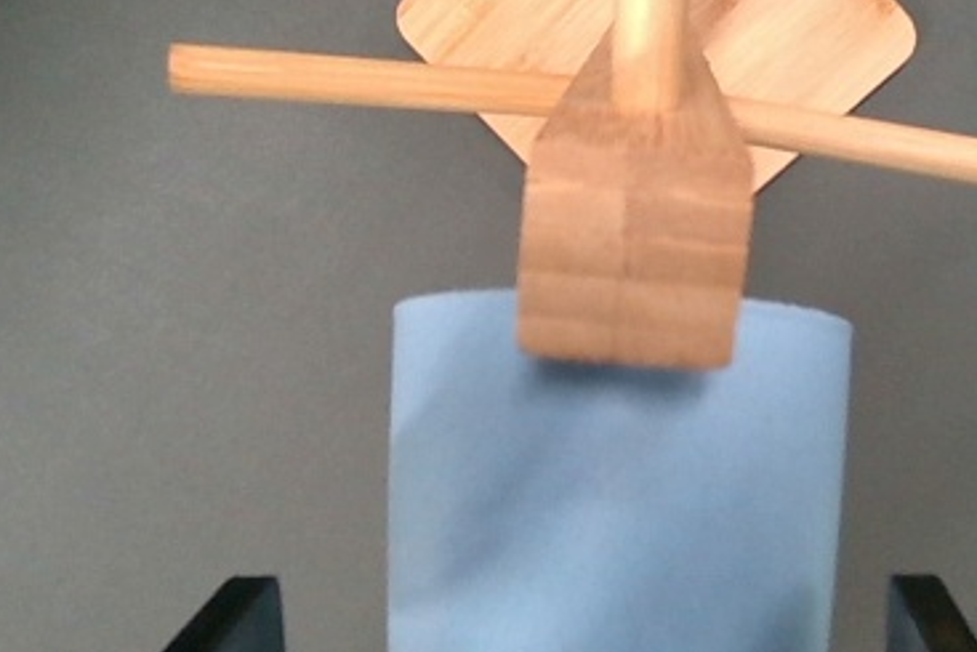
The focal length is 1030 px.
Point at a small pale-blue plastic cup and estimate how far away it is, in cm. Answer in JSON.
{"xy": [616, 536], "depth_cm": 13.6}
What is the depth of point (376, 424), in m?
0.498
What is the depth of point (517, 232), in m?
0.473
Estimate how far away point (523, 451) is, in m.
0.136
